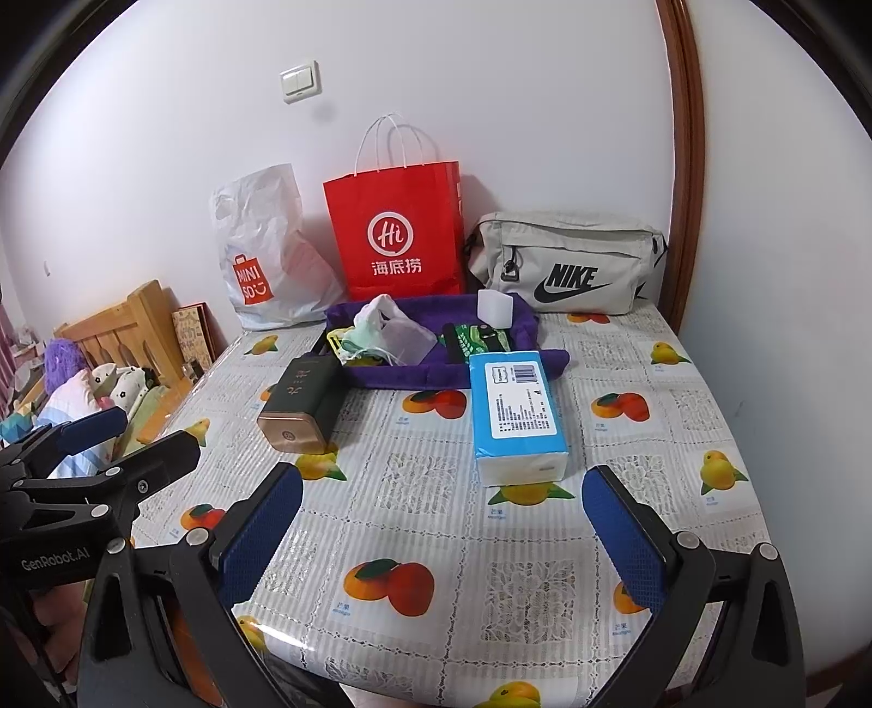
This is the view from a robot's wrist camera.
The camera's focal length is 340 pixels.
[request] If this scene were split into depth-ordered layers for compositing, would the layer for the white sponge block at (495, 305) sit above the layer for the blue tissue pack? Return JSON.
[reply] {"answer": "no"}
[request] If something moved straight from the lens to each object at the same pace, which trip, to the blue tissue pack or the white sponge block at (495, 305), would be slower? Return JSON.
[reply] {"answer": "the white sponge block"}
